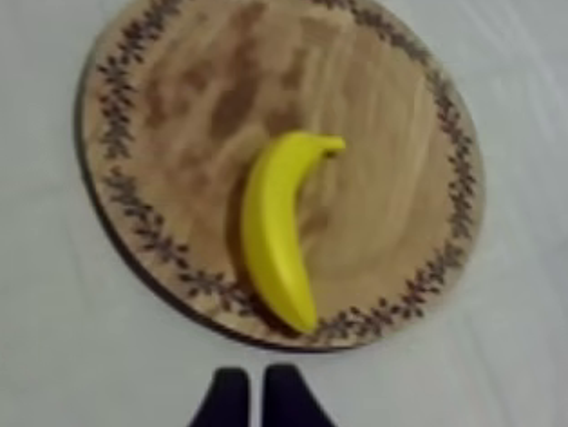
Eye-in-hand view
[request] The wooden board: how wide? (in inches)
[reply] 12.5 inches wide.
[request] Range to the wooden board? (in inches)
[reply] Somewhere near 21.3 inches.
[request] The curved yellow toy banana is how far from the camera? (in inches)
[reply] I'd estimate 19.0 inches.
